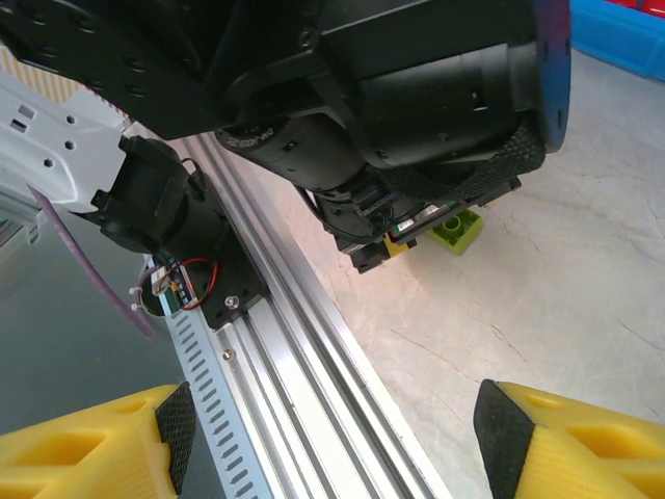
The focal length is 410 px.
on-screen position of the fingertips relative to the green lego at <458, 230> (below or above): below
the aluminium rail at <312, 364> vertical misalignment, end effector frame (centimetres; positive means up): -16.6
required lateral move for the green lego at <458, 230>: right
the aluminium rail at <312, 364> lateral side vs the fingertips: left
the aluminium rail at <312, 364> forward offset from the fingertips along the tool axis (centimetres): 19.9
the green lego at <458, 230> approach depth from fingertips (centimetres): 21.8
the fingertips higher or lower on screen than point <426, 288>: lower
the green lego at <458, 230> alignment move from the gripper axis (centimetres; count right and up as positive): (9.7, -5.0)
